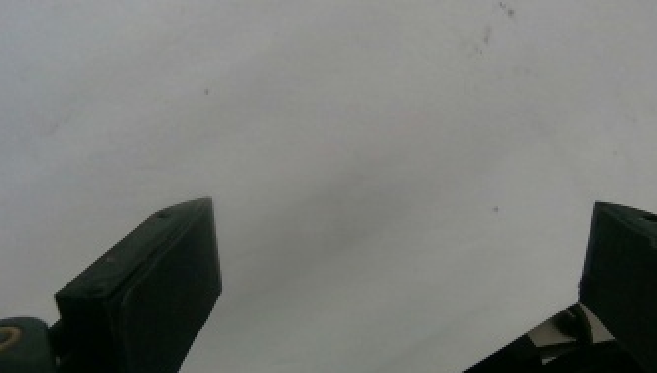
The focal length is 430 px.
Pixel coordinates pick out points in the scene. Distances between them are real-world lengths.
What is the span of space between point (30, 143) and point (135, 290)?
0.443 feet

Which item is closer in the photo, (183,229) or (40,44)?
(183,229)

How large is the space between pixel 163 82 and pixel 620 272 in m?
0.158

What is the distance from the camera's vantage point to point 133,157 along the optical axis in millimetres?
169

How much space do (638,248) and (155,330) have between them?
0.086 meters

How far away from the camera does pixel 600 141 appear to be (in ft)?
0.574

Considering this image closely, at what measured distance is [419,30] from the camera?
16.9cm

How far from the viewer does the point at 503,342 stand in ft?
0.590

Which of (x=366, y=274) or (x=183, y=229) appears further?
(x=366, y=274)

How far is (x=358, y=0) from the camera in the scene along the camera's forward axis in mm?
168

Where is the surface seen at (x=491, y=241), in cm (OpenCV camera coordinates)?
(6.8, 2.3, 17.6)

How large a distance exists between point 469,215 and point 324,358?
84 mm

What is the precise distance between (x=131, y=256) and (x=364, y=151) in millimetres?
113

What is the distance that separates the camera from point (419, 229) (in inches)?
6.89

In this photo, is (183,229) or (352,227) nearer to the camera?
(183,229)

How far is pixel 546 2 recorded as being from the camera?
0.170 metres

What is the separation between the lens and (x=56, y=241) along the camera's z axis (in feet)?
0.559

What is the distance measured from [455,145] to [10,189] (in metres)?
0.172

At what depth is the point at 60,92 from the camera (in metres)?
0.167

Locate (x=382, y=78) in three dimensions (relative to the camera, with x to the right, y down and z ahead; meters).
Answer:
(0.021, -0.043, 0.170)

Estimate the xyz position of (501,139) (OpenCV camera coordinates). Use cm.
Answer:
(7.1, -1.9, 17.4)
